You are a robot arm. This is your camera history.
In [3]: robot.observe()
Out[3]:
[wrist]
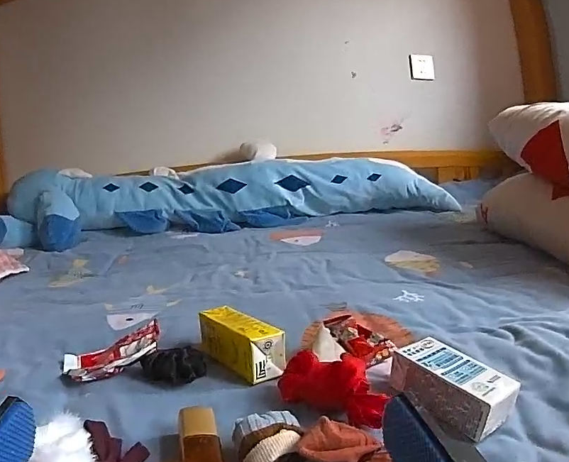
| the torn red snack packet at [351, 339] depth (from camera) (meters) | 0.457 |
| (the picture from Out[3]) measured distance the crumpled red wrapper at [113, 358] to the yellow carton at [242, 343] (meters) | 0.152 |
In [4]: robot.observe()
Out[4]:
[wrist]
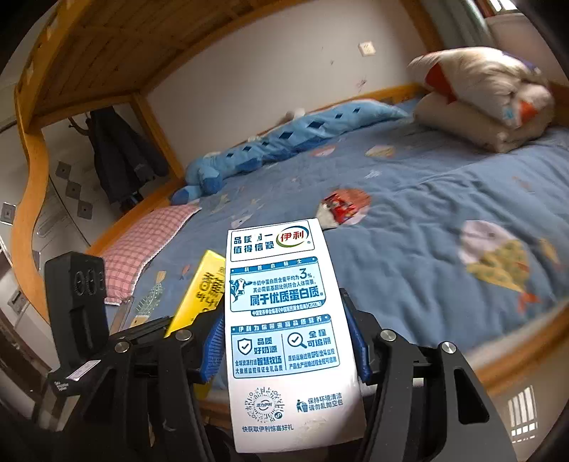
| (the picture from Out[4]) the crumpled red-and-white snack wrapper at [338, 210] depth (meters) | 0.425 |
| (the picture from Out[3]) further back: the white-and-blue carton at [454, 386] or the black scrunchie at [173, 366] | black scrunchie |
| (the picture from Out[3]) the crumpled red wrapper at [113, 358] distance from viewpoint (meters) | 0.434 |
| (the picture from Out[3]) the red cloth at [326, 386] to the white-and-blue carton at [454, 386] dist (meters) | 0.105 |
